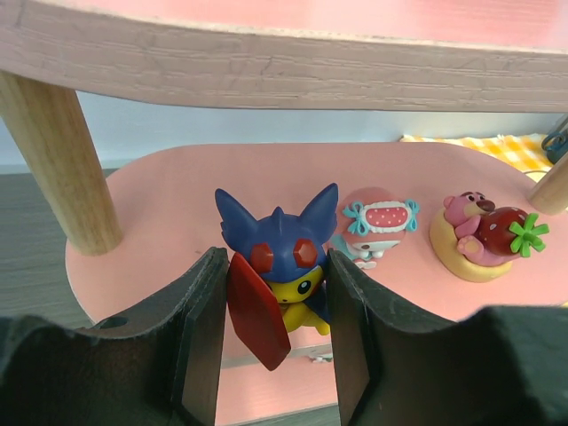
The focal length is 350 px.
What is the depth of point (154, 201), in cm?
24.1
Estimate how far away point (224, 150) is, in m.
0.287
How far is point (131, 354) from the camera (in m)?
0.052
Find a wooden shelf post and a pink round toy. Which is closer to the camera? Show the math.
Wooden shelf post: at (42, 114), depth ≈ 13.5 cm
Pink round toy: at (375, 219), depth ≈ 19.4 cm
Comparison: 13.5 < 19.4
Closer to the camera: wooden shelf post
